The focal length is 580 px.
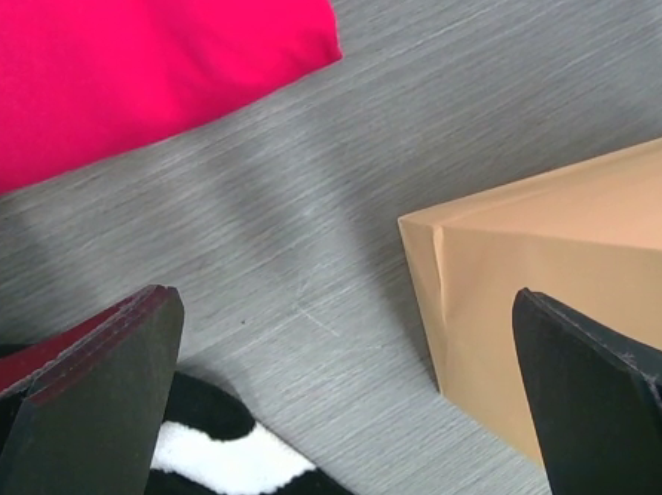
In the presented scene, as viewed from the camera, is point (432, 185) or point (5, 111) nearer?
point (5, 111)

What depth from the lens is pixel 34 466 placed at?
3.31 inches

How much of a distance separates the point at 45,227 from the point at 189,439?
4.91 inches

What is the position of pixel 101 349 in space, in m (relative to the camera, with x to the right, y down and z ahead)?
(-0.040, 0.018, 0.105)

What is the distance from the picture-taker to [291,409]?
1.084 ft

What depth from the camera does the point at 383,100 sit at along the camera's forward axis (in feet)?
1.063

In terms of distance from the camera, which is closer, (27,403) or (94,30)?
(27,403)

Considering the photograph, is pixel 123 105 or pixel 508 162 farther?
pixel 508 162

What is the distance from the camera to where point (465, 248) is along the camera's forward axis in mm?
254

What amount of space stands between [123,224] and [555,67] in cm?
26.6

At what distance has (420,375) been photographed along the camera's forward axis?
34.7 centimetres

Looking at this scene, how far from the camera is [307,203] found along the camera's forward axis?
0.320 meters

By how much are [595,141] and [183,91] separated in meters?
0.252

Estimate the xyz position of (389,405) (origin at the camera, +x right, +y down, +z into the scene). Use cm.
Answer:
(3.5, 9.3, 34.4)

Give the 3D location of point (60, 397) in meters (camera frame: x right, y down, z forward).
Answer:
(-0.041, 0.023, 0.090)

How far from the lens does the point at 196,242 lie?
309mm

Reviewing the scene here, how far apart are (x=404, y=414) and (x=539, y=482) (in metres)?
0.110

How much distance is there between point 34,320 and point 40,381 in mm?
231

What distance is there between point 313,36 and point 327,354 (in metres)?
0.172

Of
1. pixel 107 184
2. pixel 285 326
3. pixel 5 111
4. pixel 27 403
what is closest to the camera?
pixel 27 403

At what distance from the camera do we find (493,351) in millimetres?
248

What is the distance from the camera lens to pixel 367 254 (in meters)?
0.331

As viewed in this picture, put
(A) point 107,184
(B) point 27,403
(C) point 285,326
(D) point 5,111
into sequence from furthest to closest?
(C) point 285,326, (A) point 107,184, (D) point 5,111, (B) point 27,403
